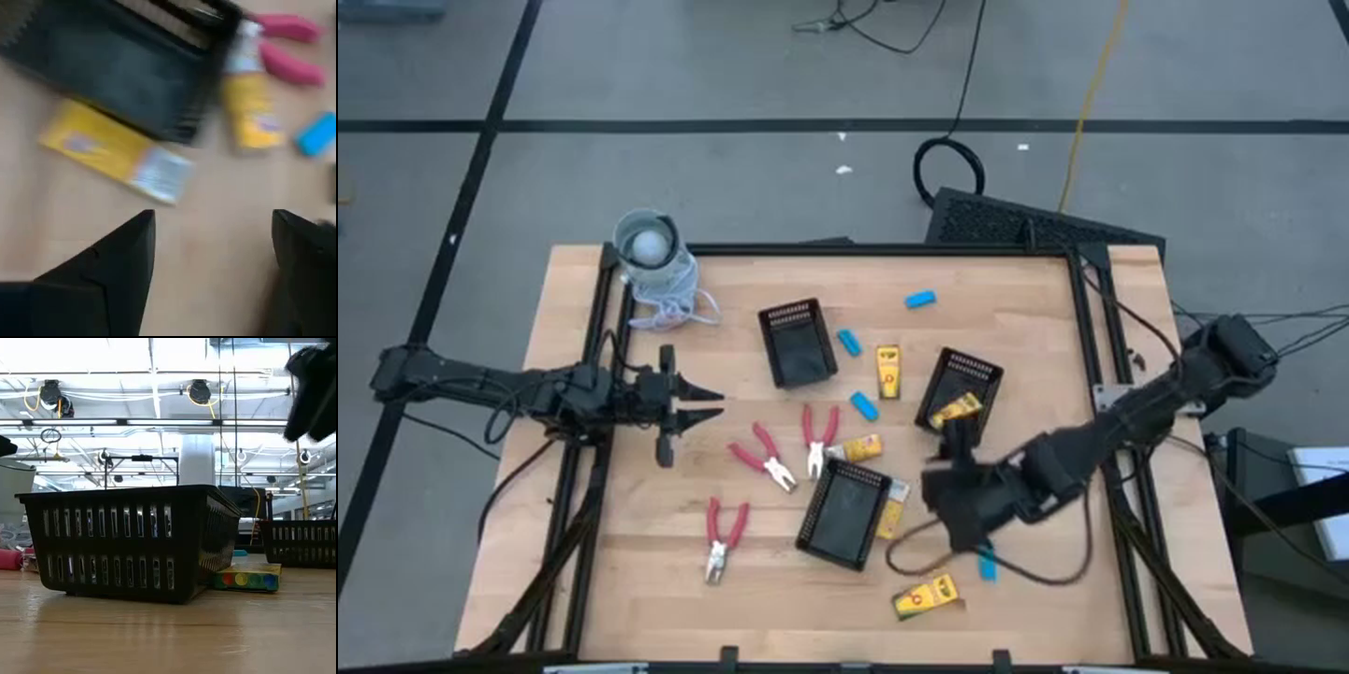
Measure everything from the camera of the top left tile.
- How far should the end effector advance along its axis to be level with the yellow box seen at <117, 148> in cm?
= 11.5
- Looking at the gripper, is the yellow box seen at <117, 148> off to its left or its right?
= left
